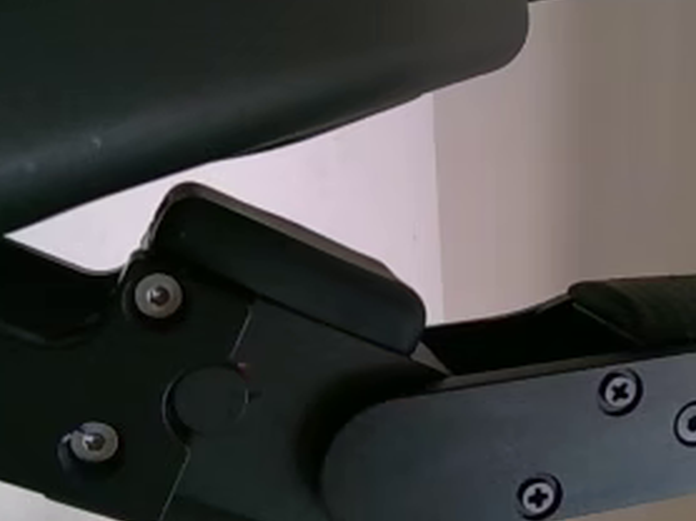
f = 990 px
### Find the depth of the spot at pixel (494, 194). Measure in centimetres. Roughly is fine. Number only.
60

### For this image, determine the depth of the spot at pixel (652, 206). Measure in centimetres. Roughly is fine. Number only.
57

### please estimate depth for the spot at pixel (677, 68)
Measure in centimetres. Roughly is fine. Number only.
53

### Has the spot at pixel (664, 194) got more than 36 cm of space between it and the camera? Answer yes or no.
yes

